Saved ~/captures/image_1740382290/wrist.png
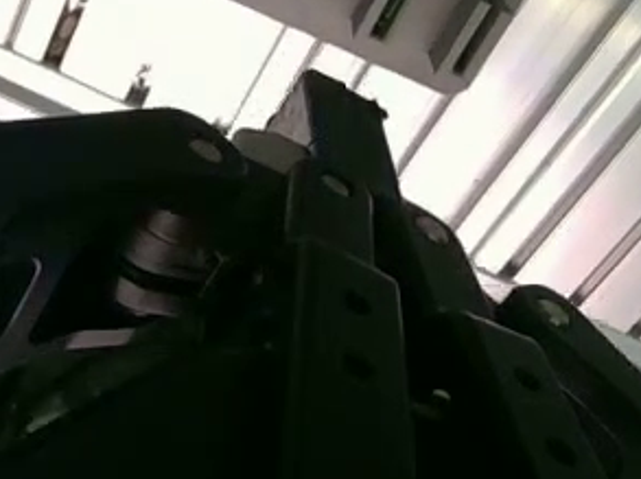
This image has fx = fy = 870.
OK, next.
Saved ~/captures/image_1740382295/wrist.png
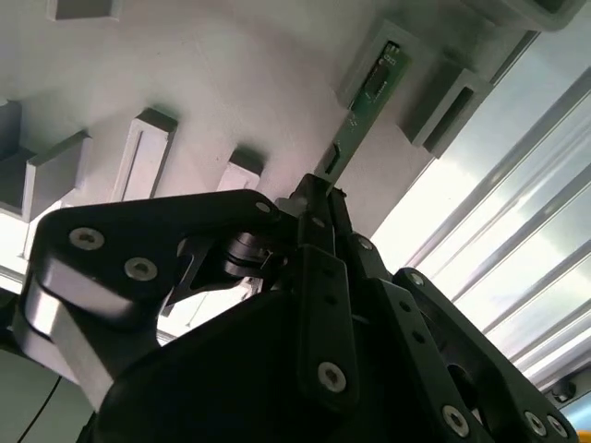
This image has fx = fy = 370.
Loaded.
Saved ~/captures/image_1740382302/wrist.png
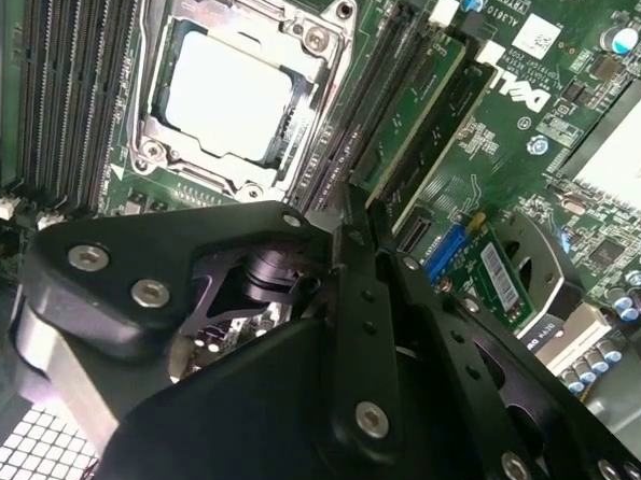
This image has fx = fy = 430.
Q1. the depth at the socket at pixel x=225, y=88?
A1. about 16.3 centimetres

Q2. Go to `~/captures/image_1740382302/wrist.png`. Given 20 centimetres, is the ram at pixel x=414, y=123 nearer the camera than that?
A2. yes

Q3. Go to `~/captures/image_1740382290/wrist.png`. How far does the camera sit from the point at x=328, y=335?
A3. about 8.9 centimetres

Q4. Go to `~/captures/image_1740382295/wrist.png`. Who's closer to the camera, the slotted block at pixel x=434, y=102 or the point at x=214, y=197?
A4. the point at x=214, y=197

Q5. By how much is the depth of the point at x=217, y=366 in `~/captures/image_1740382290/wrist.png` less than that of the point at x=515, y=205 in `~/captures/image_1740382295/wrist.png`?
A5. 11.4 centimetres

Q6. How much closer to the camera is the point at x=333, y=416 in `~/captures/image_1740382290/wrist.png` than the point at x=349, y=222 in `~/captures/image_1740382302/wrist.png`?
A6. 5.8 centimetres

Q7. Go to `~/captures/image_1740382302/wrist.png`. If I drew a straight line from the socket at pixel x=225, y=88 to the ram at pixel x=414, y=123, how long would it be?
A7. about 7.3 centimetres

